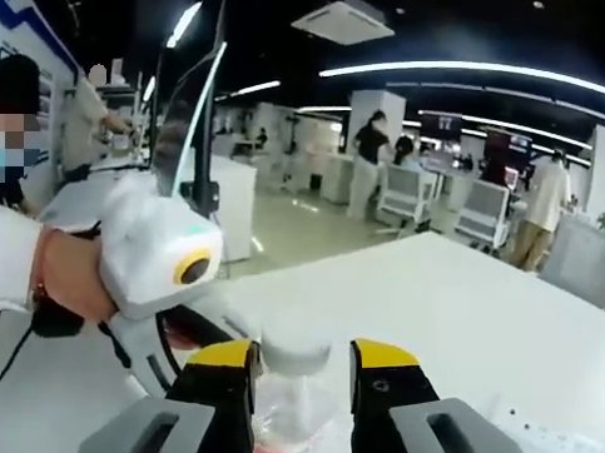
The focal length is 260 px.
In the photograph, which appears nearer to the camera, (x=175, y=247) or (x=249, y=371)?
(x=249, y=371)

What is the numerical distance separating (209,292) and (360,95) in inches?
212.72

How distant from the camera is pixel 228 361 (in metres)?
0.09

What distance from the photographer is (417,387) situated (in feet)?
0.22

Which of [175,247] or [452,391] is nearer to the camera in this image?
[175,247]

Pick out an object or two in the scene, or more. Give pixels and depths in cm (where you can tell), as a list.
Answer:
- bottle [284,424]: 10.8 cm
- white power strip [551,437]
- cap [296,351]: 10.1 cm

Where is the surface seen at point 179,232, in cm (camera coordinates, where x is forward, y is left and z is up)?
(13.0, 6.5, -0.3)

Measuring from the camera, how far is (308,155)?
15.246ft

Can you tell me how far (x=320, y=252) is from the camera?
7.880 feet

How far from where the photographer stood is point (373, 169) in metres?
3.20

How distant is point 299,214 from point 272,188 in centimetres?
141.8

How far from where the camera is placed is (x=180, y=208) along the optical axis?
0.494ft

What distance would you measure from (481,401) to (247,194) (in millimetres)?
1832

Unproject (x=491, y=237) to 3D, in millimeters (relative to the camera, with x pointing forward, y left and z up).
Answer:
(1888, -1653, -100)

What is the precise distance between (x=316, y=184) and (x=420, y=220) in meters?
2.35

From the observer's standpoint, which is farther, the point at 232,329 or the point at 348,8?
the point at 348,8

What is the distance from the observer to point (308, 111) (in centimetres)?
520.8

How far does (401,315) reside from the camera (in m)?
0.41
